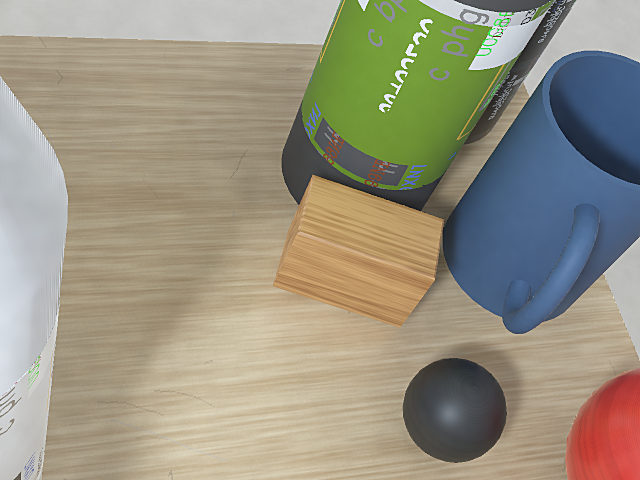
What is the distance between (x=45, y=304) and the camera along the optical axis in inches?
8.19

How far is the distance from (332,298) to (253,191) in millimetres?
68

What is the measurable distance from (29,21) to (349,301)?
3.627 ft

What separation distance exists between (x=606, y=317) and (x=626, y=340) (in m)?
0.015

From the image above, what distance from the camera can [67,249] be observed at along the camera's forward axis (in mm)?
414

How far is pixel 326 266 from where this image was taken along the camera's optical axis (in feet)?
1.344

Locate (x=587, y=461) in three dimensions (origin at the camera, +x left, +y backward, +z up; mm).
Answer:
(-105, -376, -87)

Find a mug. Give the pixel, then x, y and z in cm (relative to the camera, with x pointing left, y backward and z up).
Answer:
(553, 194), at (-9.5, -38.9, 1.8)

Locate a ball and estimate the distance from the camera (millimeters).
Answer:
(454, 410), 377 millimeters

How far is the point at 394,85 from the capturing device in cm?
37.7

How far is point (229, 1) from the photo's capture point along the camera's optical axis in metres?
1.518

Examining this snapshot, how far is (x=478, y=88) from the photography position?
0.379 metres

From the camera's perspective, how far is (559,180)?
383mm

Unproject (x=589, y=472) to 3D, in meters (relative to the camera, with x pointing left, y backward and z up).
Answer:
(-0.105, -0.374, -0.091)

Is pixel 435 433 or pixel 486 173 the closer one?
pixel 435 433

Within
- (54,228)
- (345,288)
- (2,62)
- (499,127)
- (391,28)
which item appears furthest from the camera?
(499,127)

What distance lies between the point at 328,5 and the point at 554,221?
1.241 m

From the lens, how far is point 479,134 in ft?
1.647

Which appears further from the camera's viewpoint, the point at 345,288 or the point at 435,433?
the point at 345,288
